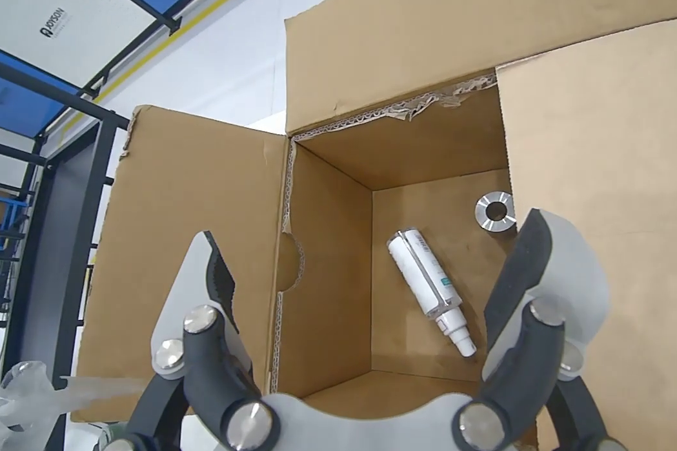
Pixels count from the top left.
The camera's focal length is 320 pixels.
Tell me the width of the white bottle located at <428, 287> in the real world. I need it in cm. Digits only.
3.8

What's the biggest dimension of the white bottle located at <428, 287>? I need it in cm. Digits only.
13.7

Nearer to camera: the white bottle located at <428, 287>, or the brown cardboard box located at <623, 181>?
brown cardboard box

